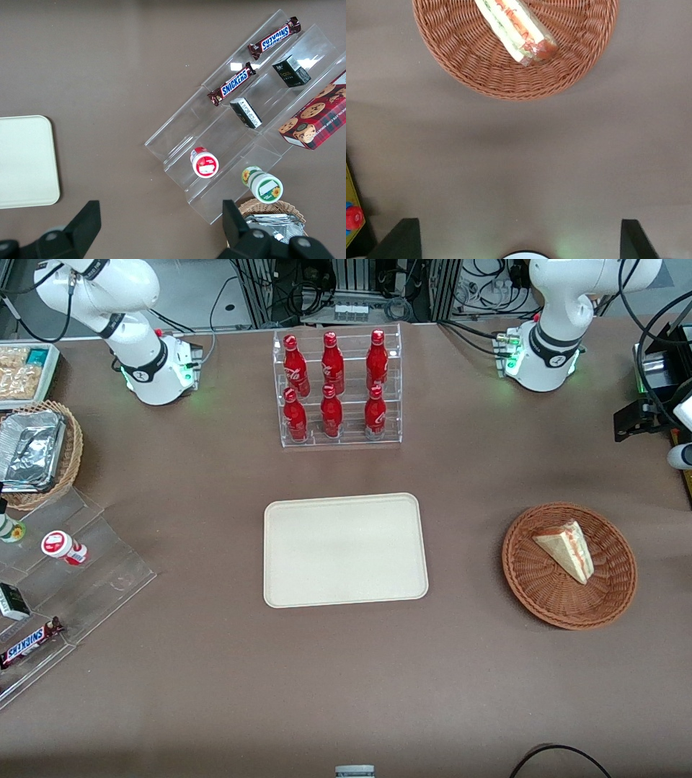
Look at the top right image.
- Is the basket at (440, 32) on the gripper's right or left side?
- Left.
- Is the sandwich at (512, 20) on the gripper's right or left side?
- Left.
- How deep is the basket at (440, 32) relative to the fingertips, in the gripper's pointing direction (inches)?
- About 15.0 inches.
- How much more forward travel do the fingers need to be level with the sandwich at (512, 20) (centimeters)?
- About 31.4 centimeters.
